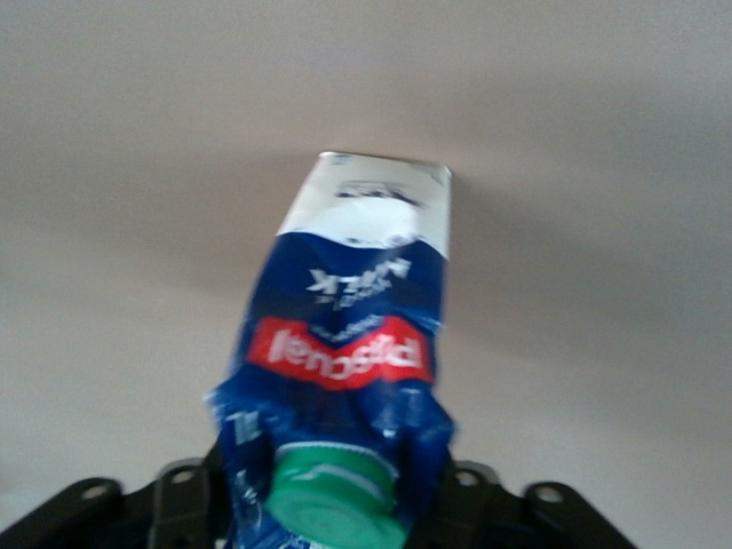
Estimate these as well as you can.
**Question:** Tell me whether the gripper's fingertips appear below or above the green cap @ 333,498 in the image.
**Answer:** above

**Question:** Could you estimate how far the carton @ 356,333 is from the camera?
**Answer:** about 13.5 centimetres

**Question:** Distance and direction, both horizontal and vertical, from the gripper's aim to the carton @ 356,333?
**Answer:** 0.7 centimetres right and 4.5 centimetres up

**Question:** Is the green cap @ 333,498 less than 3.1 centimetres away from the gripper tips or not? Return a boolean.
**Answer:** false

